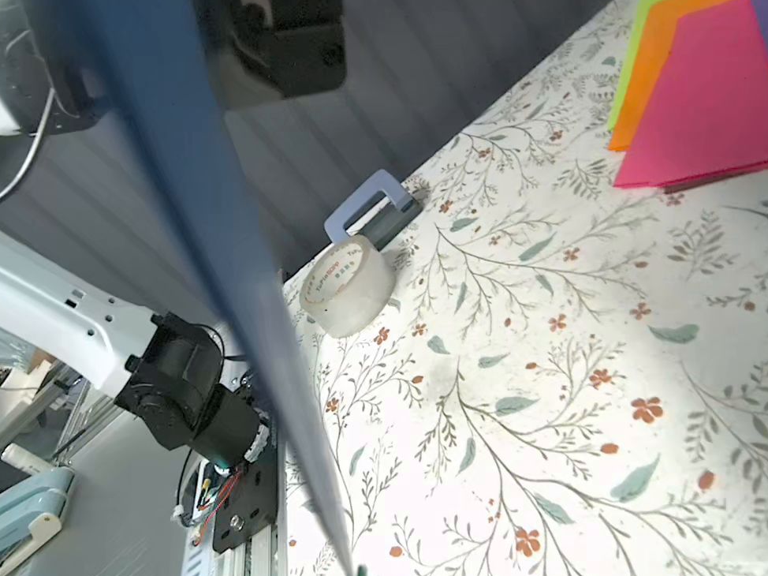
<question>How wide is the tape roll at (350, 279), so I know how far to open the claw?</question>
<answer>approx. 9.0 cm</answer>
